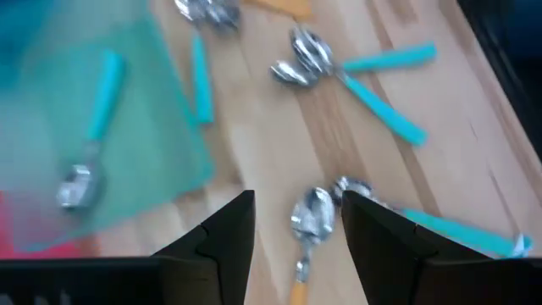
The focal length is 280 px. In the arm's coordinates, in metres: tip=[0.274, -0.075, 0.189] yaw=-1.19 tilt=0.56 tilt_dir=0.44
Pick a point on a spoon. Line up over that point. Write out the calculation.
Spoon: pixel (80, 185)
Going straight down, the gripper lands at: (290, 210)
Gap right in the image ≈ -0.234 m
Gap up in the image ≈ 0.028 m
Image right, in the arm's axes = (cos(yaw), sin(yaw)) = (cos(-1.19), sin(-1.19)) = (0.372, -0.928)
Image up, in the arm's axes = (-sin(yaw), cos(yaw)) = (0.928, 0.372)
Move = gap right × image right + gap up × image up = -0.234 × (0.372, -0.928) + 0.028 × (0.928, 0.372) = (-0.061, 0.228) m
New position = tip + move = (0.274, -0.075) + (-0.061, 0.228) = (0.213, 0.153) m
Length of the move = √((-0.061)² + 0.228²) = 0.236 m
Lined up already (within 0.02 m)? 0.236 ≥ 0.02, so no
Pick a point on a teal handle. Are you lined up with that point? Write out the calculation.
Teal handle: pixel (412, 134)
Going straight down, the gripper lands at: (290, 210)
Gap right in the image ≈ 0.136 m
Gap up in the image ≈ 0.081 m
Image right, in the arm's axes = (cos(yaw), sin(yaw)) = (cos(-1.19), sin(-1.19)) = (0.372, -0.928)
Image up, in the arm's axes = (-sin(yaw), cos(yaw)) = (0.928, 0.372)
Move = gap right × image right + gap up × image up = 0.136 × (0.372, -0.928) + 0.081 × (0.928, 0.372) = (0.126, -0.096) m
New position = tip + move = (0.274, -0.075) + (0.126, -0.096) = (0.400, -0.171) m
Length of the move = √(0.126² + (-0.096)²) = 0.158 m
Lined up (within 0.02 m)? 0.158 ≥ 0.02, so no
